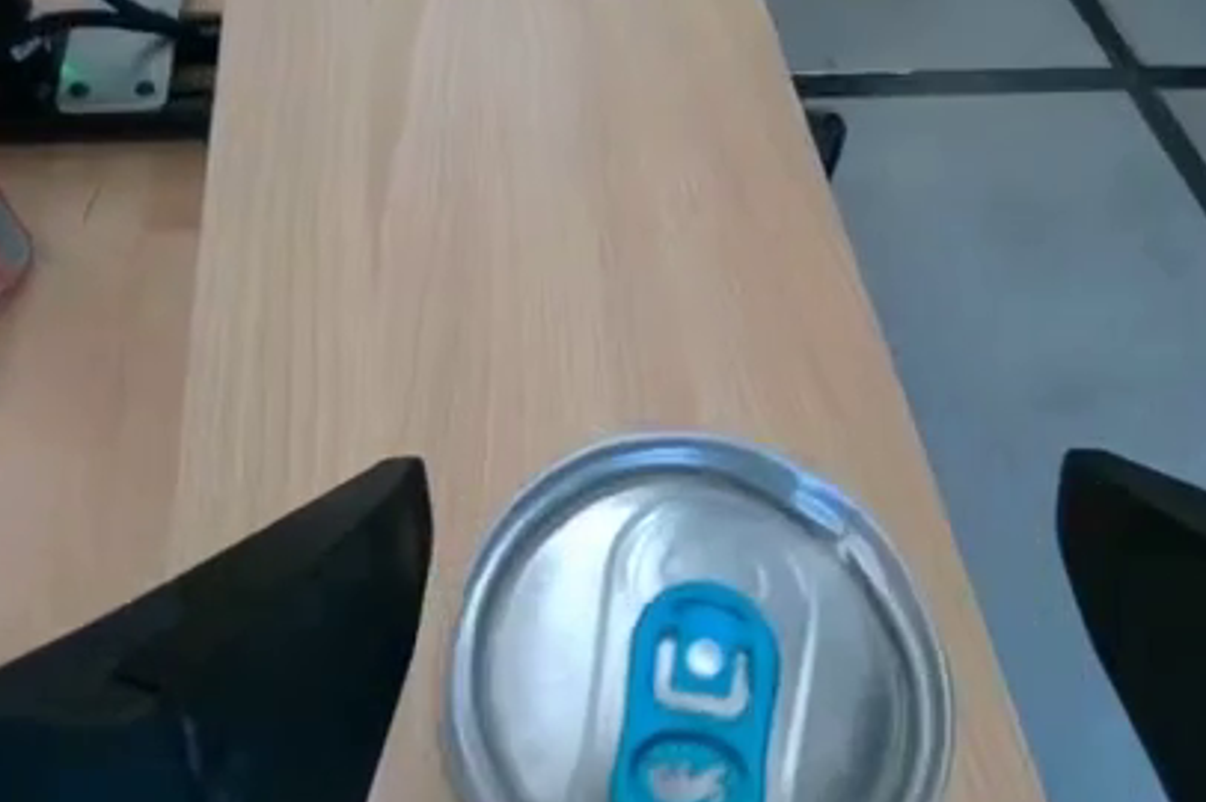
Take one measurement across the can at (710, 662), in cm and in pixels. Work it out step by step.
Actual size: about 11.7 cm
Opposite edges: (450, 662), (946, 662)
Apparent size = 946 - 450 = 496 px
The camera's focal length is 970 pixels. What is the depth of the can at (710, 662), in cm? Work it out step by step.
Distance = focal length * actual size / apparent size = 970 * 11.7 / 496 = 22.9 cm
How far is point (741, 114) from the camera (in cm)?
32.9
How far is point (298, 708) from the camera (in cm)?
7.4
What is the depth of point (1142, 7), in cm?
204.4
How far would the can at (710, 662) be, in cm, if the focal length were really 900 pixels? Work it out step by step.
Distance = focal length * actual size / apparent size = 900 * 11.7 / 496 = 21.2 cm
